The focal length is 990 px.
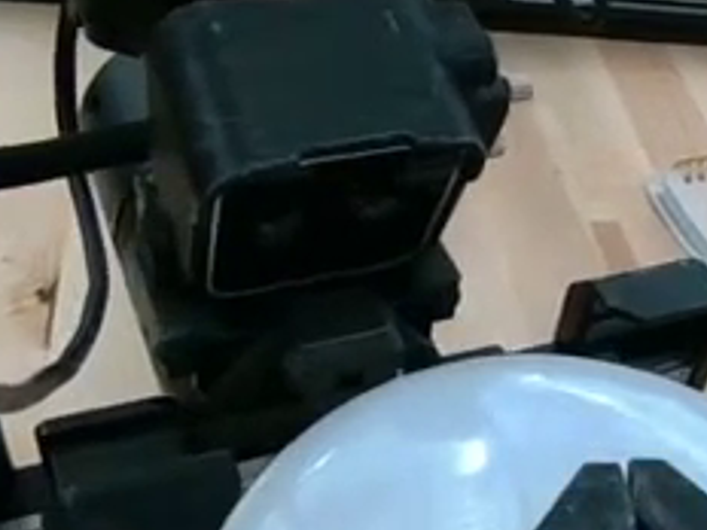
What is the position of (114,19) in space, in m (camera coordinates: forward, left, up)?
(0.215, 0.046, 0.049)

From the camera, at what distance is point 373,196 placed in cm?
16.7

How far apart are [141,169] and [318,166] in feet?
0.140

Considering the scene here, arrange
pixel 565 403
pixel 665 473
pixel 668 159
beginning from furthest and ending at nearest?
1. pixel 668 159
2. pixel 565 403
3. pixel 665 473

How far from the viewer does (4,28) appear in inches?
19.58

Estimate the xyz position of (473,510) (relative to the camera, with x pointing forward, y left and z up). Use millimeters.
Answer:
(119, -15, -30)

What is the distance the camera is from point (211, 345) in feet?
0.581

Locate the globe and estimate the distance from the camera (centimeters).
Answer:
(370,525), 12.0 centimeters

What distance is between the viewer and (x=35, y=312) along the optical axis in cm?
36.5

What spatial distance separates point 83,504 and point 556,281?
26.4 centimetres

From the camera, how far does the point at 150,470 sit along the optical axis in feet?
0.566

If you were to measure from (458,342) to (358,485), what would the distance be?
24.6cm

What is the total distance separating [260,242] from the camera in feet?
0.546

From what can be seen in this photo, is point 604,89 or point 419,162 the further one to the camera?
point 604,89

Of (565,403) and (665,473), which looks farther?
(565,403)

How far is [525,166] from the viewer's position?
455mm

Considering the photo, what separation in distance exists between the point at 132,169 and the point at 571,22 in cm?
40.6

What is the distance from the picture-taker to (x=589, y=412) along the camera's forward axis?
12.8 cm
